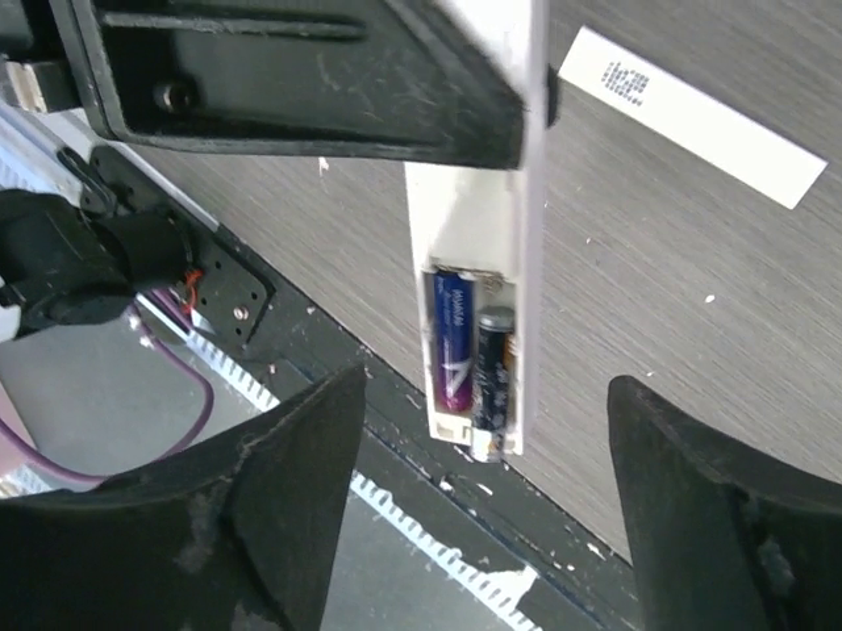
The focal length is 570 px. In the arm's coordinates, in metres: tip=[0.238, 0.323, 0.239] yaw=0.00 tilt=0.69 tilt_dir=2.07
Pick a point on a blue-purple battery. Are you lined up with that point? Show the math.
Blue-purple battery: at (455, 325)
Going straight down, the gripper lands at: (488, 377)
Gap right in the image ≈ -0.008 m
Gap up in the image ≈ 0.015 m
Image right, in the arm's axes = (cos(yaw), sin(yaw)) = (cos(0.00), sin(0.00)) = (1.000, 0.000)
Image up, in the arm's axes = (-sin(yaw), cos(yaw)) = (0.000, 1.000)
Move = gap right * image right + gap up * image up = -0.008 * (1.000, 0.000) + 0.015 * (0.000, 1.000) = (-0.008, 0.015) m
Goal = tip + move = (0.238, 0.323) + (-0.008, 0.015) = (0.230, 0.338) m
Distance to move = sqrt((-0.008)^2 + 0.015^2) = 0.017 m
Lined up (within 0.02 m)? 0.017 < 0.02, so yes
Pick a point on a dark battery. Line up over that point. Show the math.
Dark battery: at (497, 316)
Going straight down, the gripper lands at: (488, 377)
Gap right in the image ≈ 0.003 m
Gap up in the image ≈ 0.018 m
Image right, in the arm's axes = (cos(yaw), sin(yaw)) = (cos(0.00), sin(0.00)) = (1.000, 0.000)
Image up, in the arm's axes = (-sin(yaw), cos(yaw)) = (0.000, 1.000)
Move = gap right * image right + gap up * image up = 0.003 * (1.000, 0.000) + 0.018 * (0.000, 1.000) = (0.003, 0.018) m
Goal = tip + move = (0.238, 0.323) + (0.003, 0.018) = (0.241, 0.341) m
Distance to move = sqrt(0.003^2 + 0.018^2) = 0.018 m
Lined up before the move (within 0.02 m)? 0.018 < 0.02, so yes
